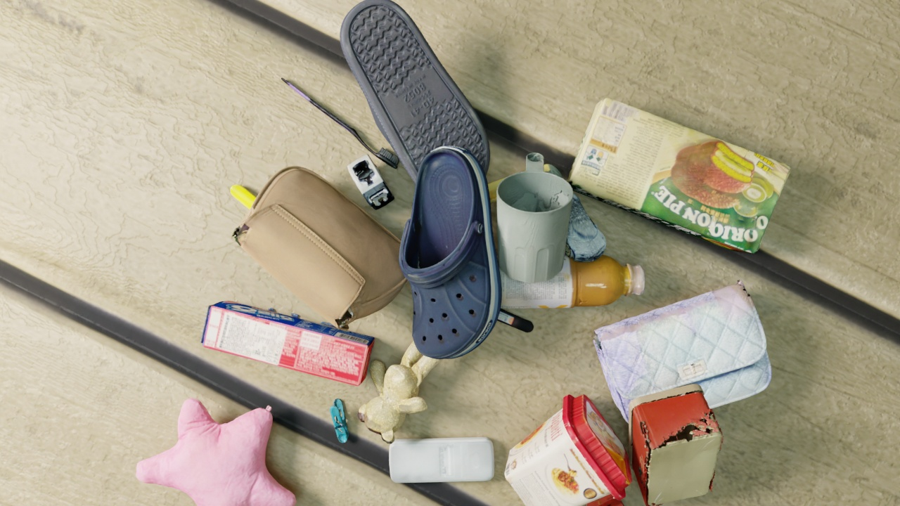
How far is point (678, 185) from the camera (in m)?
0.76
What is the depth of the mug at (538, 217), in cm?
75.4
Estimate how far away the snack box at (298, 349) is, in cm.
81.9
